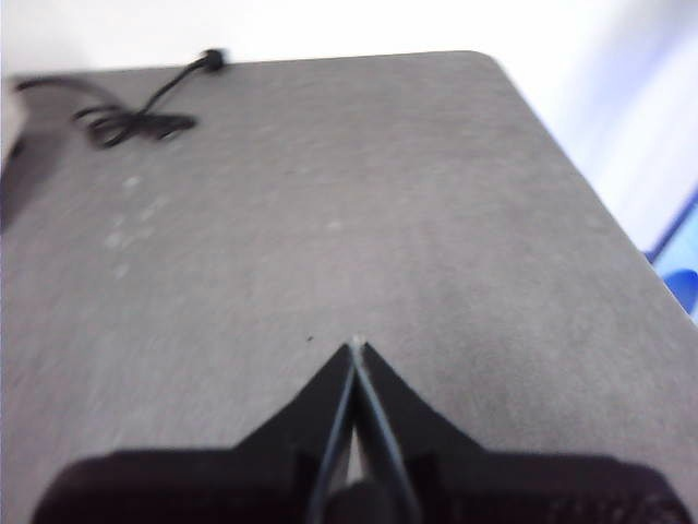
- Tell me the distance from the viewpoint to the point at <600, 137>. (in mm) Leave out the unit.
= 995
- I'd like to know which is nearer the camera: the point at <40, 427> or the point at <677, 20>.
= point at <40, 427>
- The point at <490, 424> is how far from the camera (mm)? Leave out the unit.
= 409
- Report the depth value at the point at <204, 251>. (in mm) Leave out the unit.
= 518
- The point at <134, 418> vs the point at <115, 34>, which is nearer the lens?
= point at <134, 418>
